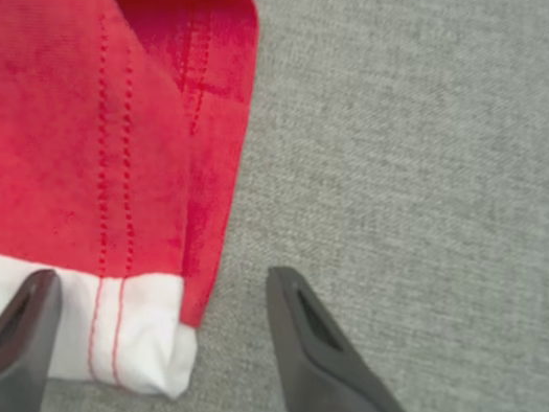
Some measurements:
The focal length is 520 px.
What's the additional depth of point (443, 290) compared with point (81, 381)? (Unit: centimetres) Roughly is fine. Answer: 3
What is the distance between point (443, 290) and point (81, 381), measured point to point? (Unit: centimetres) Roughly is fine. Answer: 8
If I drew a straight line from point (329, 334) to point (496, 312), how long would it be? (Unit: centimetres) Roughly is fine. Answer: 5
How long would a straight line from point (518, 183) to point (362, 138) be? (Unit: centimetres) Roughly is fine. Answer: 4
Let me know the depth of point (329, 334). (Unit: centimetres) Roughly is fine. Answer: 9
Work out how far point (387, 159) is from the camera's viewpoint. (Unit: centimetres) Roughly is fine. Answer: 13
